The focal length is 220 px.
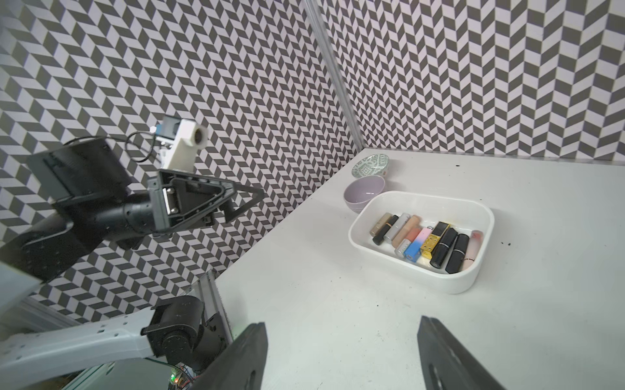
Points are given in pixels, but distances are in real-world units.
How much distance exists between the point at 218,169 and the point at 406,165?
1.850 ft

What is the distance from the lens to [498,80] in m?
0.467

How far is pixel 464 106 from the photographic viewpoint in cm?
54.6

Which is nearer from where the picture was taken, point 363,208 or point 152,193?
point 152,193

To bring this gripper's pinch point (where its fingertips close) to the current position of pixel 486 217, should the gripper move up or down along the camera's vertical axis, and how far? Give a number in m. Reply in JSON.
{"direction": "up", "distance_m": 0.030}

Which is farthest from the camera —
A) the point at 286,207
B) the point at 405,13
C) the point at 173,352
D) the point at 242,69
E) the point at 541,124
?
the point at 286,207

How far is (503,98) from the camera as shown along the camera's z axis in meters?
0.479

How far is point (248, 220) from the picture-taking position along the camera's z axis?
747 millimetres

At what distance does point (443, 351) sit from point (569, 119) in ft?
1.941

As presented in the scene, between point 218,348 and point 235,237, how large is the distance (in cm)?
36.0

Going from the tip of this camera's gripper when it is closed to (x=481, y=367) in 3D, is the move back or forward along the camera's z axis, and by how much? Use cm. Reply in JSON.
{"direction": "back", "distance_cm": 3.6}

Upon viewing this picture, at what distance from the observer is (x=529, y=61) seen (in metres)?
0.416

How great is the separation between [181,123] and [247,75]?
420 millimetres

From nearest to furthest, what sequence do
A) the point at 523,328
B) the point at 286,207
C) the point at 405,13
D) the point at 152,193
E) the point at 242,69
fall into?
the point at 152,193 → the point at 523,328 → the point at 405,13 → the point at 242,69 → the point at 286,207

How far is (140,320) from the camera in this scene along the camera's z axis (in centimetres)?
35.7

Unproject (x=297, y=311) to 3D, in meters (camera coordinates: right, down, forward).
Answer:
(-0.058, 0.203, 0.437)

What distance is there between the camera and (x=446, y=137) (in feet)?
2.041

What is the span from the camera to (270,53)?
663 mm

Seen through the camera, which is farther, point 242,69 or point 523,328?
point 242,69

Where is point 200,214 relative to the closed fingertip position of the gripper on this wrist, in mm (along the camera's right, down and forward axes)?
(-157, -38, 167)

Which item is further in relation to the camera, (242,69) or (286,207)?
(286,207)

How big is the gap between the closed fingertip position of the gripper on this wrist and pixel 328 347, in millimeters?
319

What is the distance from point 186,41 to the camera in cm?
53.9

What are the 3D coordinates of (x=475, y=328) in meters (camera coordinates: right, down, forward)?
(0.205, 0.161, 0.300)

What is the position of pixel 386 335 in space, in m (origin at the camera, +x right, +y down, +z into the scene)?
(0.092, 0.193, 0.340)

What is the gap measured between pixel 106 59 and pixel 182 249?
45.7 centimetres

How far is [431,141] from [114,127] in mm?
826
